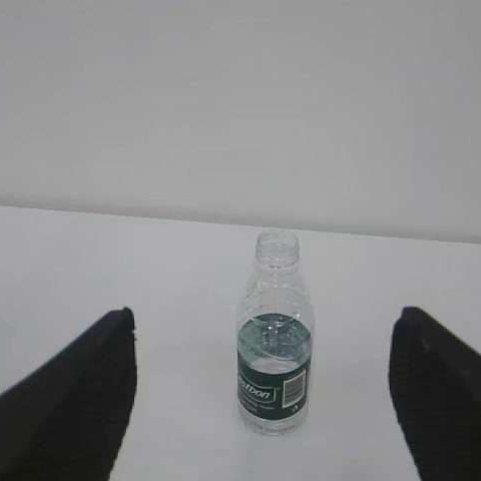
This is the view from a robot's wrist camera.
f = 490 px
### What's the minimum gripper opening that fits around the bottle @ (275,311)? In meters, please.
Something like 0.053 m.

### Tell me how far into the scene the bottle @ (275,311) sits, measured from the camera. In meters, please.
I'd estimate 0.337 m.

